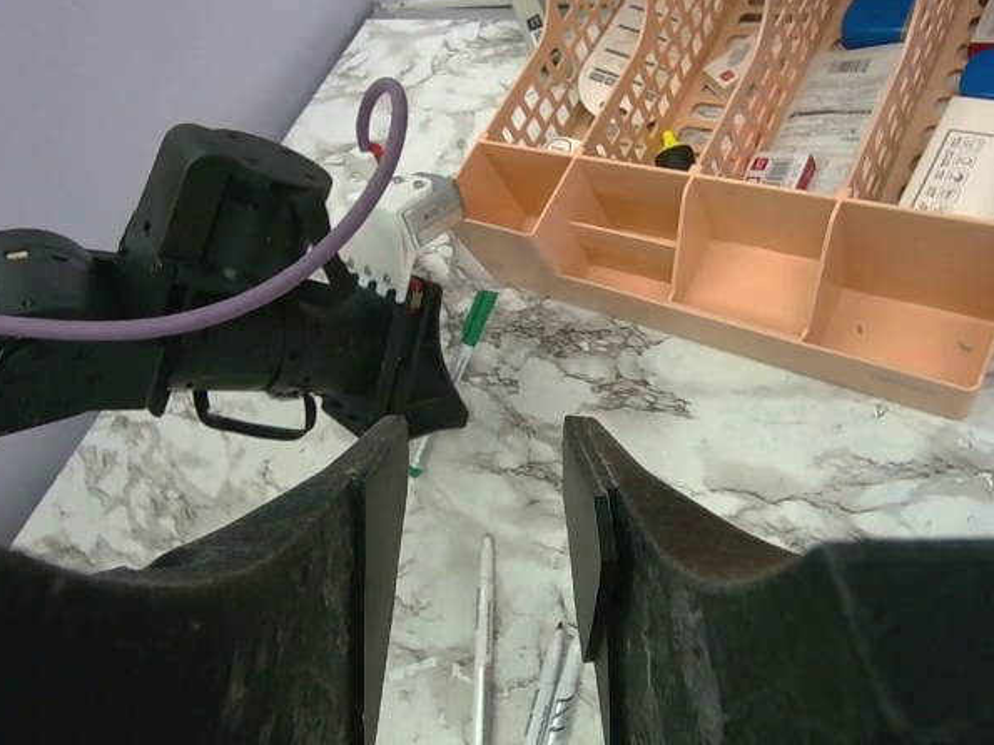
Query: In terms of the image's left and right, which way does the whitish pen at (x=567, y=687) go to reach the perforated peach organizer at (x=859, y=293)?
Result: Right.
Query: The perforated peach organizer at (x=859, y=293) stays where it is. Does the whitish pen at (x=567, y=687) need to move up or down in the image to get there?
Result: Up.
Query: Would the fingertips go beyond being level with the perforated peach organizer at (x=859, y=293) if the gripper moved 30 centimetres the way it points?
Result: Yep.
